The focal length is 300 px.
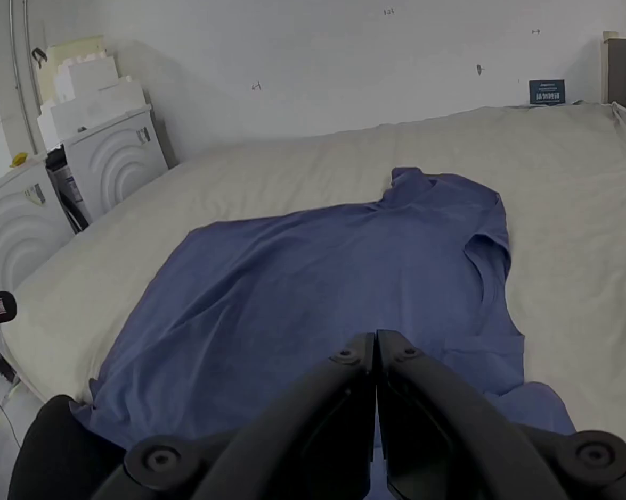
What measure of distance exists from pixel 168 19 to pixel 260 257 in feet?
4.891

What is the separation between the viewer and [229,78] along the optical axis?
4.154ft

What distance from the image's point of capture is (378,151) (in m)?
0.825

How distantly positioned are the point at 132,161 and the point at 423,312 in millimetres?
1463

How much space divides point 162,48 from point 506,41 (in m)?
1.668

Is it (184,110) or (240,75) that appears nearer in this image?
(240,75)

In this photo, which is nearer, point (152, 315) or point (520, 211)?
point (520, 211)

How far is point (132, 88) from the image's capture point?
128.0 centimetres

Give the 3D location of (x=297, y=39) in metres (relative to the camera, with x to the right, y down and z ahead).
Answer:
(-0.110, -0.881, 1.082)

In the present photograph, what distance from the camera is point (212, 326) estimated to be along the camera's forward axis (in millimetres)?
401

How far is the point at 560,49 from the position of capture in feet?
2.464

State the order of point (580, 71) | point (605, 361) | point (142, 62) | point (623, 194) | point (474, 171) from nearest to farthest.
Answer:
point (605, 361)
point (623, 194)
point (474, 171)
point (580, 71)
point (142, 62)

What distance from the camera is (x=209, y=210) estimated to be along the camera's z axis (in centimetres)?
76.0

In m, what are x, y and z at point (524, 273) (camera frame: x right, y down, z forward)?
(0.264, 0.039, 0.321)

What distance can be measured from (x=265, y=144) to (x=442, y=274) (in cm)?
108.1

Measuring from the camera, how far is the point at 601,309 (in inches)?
9.06

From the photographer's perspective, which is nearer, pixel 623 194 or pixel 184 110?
pixel 623 194

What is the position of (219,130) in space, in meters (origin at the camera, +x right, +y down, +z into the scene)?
(-0.503, -0.587, 1.444)

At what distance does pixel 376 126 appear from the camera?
42.95 inches

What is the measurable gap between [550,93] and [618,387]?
128.9cm

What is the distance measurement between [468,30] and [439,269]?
1096 mm

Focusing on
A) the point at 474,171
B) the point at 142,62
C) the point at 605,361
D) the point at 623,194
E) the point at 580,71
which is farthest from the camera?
the point at 142,62

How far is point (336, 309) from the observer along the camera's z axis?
1.238ft
